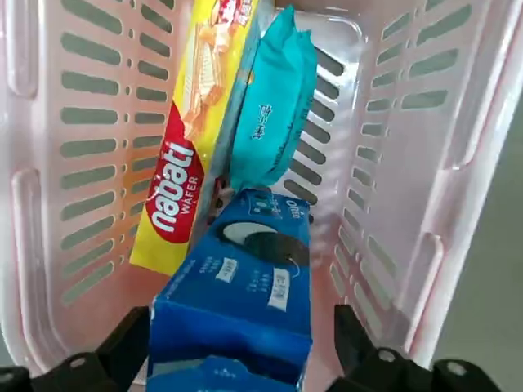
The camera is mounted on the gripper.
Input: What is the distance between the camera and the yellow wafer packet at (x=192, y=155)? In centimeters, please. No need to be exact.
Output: 18
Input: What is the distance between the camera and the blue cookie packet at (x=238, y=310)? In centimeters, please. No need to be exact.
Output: 12
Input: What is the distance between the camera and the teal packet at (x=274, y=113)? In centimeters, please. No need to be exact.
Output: 22
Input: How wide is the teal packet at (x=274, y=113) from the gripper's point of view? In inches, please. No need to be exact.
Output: 2
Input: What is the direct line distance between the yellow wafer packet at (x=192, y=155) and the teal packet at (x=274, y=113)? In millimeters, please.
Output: 69
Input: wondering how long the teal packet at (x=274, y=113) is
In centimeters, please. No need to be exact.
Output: 11
